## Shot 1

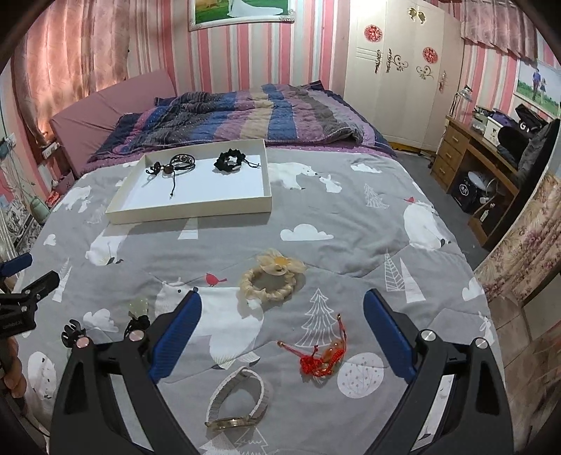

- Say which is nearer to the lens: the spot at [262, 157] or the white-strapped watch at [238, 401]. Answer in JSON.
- {"value": "white-strapped watch at [238, 401]"}
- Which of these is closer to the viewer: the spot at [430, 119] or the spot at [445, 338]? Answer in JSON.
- {"value": "spot at [445, 338]"}
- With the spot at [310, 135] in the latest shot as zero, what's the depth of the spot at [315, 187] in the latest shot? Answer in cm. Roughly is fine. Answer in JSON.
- {"value_cm": -71}
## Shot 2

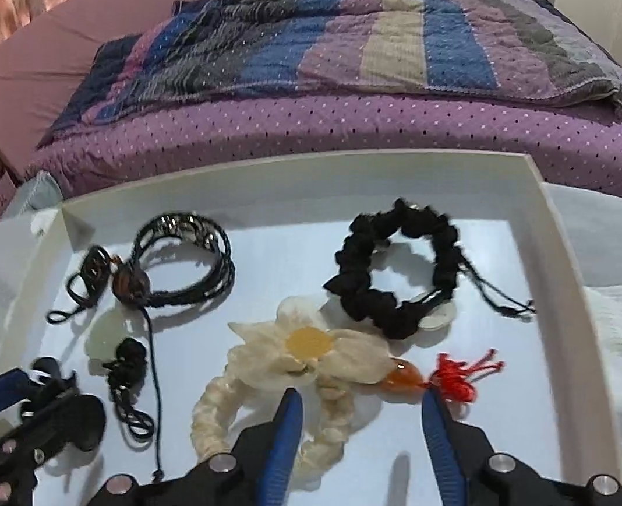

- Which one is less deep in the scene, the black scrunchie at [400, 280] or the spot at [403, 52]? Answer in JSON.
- {"value": "black scrunchie at [400, 280]"}
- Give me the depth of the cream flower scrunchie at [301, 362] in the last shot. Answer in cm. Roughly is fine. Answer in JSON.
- {"value_cm": 14}
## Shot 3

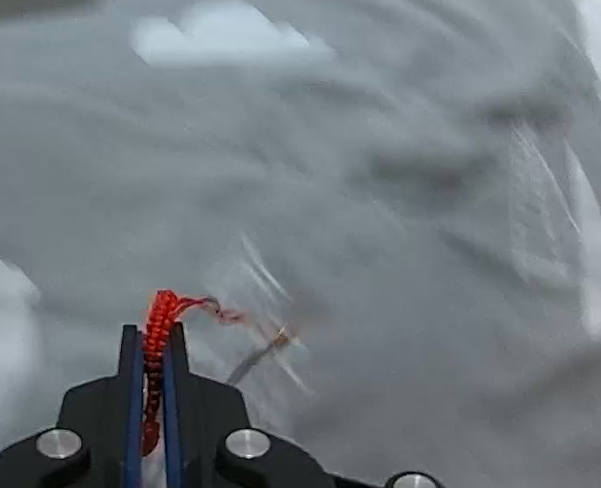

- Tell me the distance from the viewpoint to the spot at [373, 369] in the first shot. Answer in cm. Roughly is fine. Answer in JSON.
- {"value_cm": 20}
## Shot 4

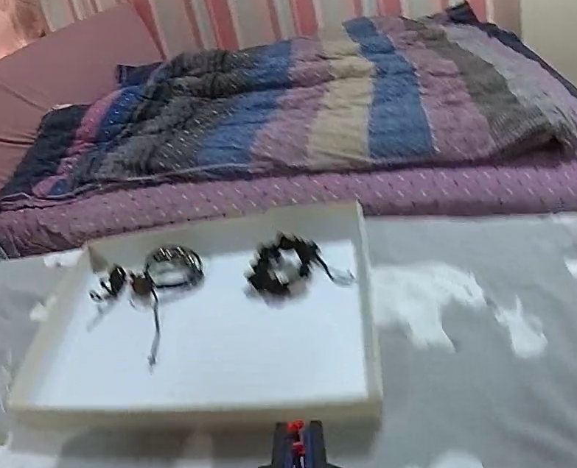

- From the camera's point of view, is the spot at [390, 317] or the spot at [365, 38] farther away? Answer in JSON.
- {"value": "spot at [365, 38]"}
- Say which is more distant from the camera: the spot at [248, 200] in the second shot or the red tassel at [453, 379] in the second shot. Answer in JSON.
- {"value": "spot at [248, 200] in the second shot"}
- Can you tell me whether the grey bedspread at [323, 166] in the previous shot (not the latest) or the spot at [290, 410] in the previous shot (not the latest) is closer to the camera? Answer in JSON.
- {"value": "spot at [290, 410] in the previous shot (not the latest)"}
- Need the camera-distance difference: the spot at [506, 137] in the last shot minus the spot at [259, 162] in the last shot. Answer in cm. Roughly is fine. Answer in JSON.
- {"value_cm": -18}
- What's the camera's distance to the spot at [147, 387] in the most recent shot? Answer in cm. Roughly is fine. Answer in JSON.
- {"value_cm": 37}
